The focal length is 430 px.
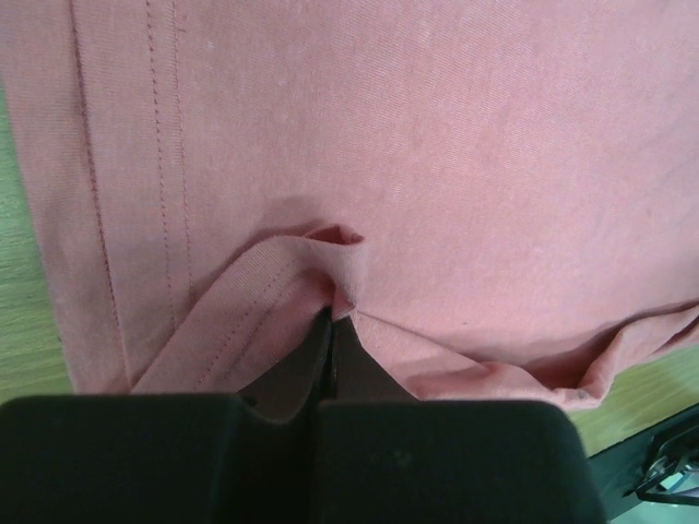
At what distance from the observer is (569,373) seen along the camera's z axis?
0.255 meters

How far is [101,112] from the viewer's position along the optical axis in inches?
3.89

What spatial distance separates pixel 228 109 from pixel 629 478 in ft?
1.600

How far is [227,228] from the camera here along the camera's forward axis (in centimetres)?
12.5

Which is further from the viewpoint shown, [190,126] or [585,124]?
[585,124]

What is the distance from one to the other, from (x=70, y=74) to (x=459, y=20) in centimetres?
10.6

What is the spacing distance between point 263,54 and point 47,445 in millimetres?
103

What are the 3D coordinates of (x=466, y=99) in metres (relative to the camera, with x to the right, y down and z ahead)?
(0.038, -0.055, 0.141)

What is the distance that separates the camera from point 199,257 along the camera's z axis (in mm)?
125

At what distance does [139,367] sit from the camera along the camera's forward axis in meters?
0.133

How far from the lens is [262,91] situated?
0.369ft

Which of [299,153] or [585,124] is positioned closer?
[299,153]

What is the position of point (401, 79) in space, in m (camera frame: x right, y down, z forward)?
(0.015, -0.056, 0.128)

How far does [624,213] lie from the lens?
208 millimetres

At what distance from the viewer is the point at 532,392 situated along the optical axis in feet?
0.708

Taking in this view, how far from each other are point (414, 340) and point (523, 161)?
0.272 ft

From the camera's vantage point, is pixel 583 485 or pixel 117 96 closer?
pixel 583 485
